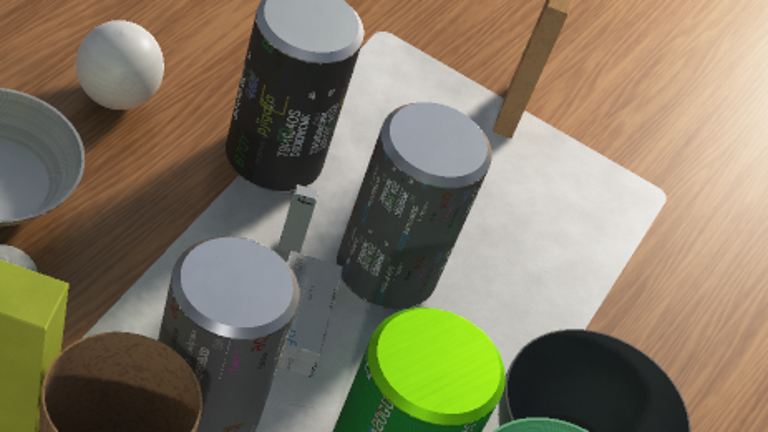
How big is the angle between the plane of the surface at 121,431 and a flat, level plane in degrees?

84

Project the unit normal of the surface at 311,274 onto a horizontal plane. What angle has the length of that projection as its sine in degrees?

0

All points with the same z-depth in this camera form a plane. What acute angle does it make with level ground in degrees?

44

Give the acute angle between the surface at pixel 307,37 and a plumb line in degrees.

90

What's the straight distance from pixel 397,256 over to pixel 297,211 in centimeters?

7.0

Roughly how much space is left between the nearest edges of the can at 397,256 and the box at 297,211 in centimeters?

2.3

